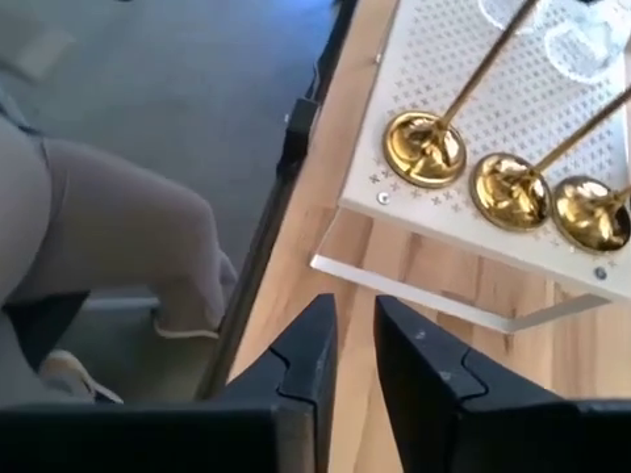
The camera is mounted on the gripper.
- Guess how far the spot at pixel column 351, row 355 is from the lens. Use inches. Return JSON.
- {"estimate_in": 16.2}
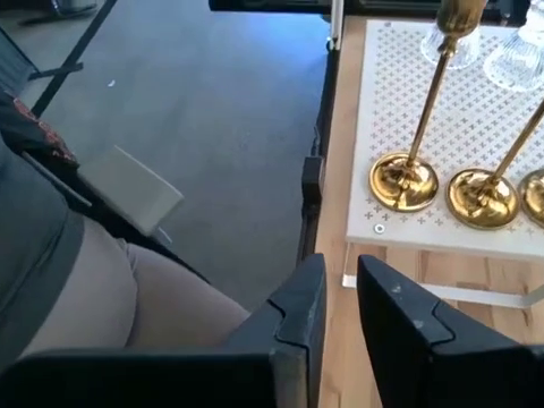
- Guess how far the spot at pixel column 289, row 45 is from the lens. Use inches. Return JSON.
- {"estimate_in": 76.9}
